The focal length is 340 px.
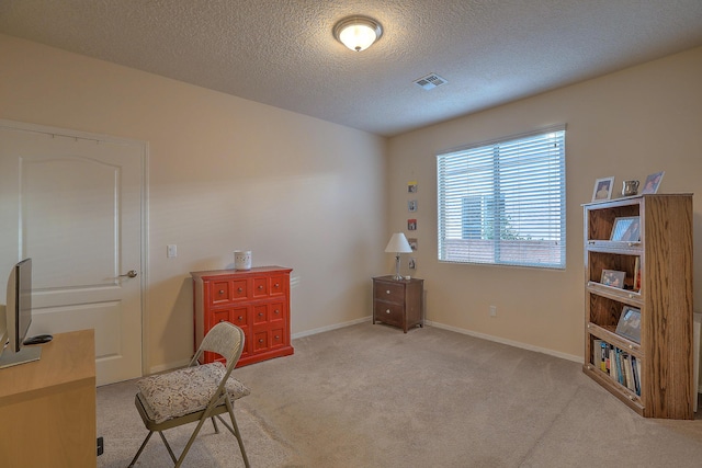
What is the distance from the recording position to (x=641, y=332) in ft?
8.20

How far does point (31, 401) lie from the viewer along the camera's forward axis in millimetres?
1216

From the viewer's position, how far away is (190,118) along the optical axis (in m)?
3.45

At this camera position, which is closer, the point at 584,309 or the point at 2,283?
the point at 2,283

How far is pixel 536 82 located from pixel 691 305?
2279 mm

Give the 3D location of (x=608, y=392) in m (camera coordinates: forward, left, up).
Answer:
(2.75, -2.05, -1.27)

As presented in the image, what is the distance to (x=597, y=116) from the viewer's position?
329 centimetres

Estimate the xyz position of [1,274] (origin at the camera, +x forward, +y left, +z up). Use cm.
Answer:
(257, 260, -30)

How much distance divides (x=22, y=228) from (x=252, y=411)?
225 cm

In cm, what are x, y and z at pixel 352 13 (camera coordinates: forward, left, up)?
(234, -1, 150)

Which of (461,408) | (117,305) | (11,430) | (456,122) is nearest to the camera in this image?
(11,430)

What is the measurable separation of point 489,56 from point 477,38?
1.02 ft

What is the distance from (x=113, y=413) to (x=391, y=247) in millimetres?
3301

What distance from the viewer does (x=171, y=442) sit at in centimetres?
215

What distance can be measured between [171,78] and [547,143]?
386cm

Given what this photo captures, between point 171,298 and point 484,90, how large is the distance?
3.76 m

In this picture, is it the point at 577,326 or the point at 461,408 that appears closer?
the point at 461,408

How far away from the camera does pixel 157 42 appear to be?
267cm

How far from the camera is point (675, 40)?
2.64m

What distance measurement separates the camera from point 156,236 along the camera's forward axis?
3.24 m

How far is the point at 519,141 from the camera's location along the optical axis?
387 cm

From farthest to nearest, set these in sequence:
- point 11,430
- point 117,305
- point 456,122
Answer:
point 456,122 > point 117,305 > point 11,430

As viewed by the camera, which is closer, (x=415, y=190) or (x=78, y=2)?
(x=78, y=2)
